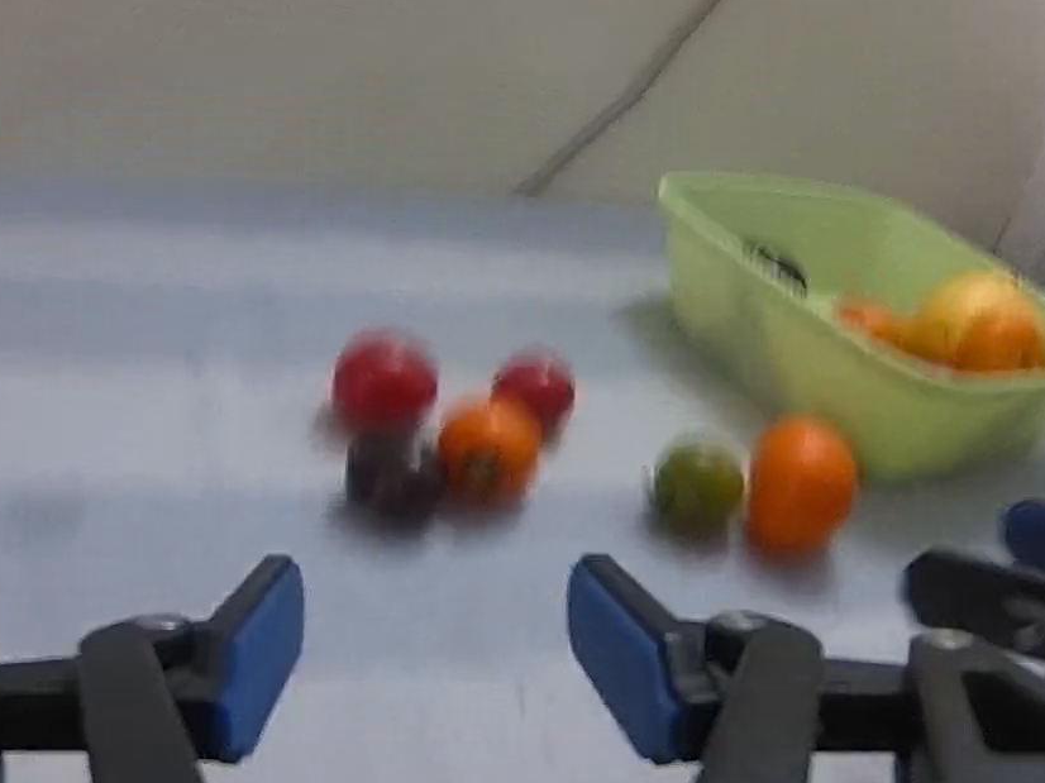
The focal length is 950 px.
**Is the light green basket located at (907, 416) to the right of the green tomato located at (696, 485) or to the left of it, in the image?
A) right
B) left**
A

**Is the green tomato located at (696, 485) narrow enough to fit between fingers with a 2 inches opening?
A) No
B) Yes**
B

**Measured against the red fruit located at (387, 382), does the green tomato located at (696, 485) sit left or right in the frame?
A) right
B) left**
A

